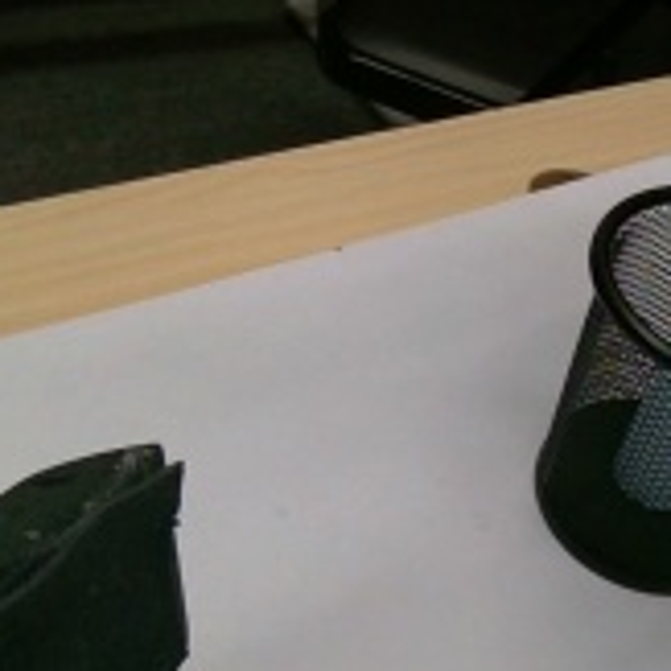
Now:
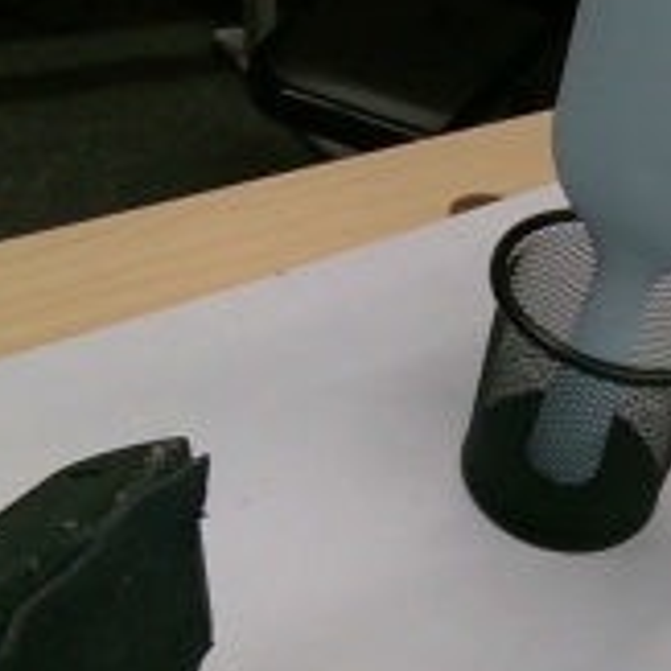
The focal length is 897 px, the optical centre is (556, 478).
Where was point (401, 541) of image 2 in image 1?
[460, 569]
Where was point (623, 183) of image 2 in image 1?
out of view
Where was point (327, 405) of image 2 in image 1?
[382, 402]
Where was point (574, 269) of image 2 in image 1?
out of view
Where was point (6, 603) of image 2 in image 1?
on the gripper
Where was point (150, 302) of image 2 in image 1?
[191, 274]
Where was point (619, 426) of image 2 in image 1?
out of view
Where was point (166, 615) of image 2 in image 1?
on the gripper
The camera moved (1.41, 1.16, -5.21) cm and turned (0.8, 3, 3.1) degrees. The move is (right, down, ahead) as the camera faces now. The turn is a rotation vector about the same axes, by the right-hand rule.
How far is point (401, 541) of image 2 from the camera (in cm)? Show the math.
In image 1: (460, 569)
Lens distortion: small
Without the rotation = (460, 569) rotated by (-0.8, -3, -3.1) degrees = (417, 589)
Parallax in y = 589 − 541 = 48 px
Pixels from centre = 589 − 478 = 111 px
Depth = (focal length × move down − pixels from centre × move ahead) ÷ parallax = (897 × 1.16 − 111 × (-5.21)) ÷ 48 = (1040.52 − (-578.31)) ÷ 48 = 1618.83 ÷ 48 = 33.7 cm
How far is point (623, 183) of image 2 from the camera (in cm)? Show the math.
In image 1: out of view, so can't triangulate
Depth ≈ 25.9 cm
